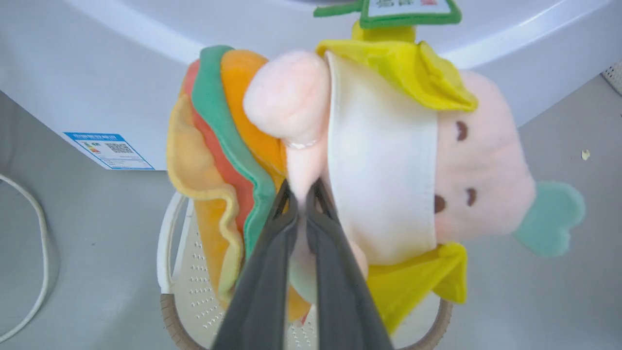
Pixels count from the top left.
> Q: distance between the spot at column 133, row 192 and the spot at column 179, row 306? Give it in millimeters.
Approx. 272 millimeters
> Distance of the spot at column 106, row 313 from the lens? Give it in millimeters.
Approx. 334 millimeters
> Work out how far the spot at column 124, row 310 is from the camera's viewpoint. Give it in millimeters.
Approx. 338 millimeters
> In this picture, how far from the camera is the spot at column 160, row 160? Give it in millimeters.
Approx. 365 millimeters
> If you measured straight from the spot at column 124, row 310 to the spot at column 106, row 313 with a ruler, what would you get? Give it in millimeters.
Approx. 26 millimeters
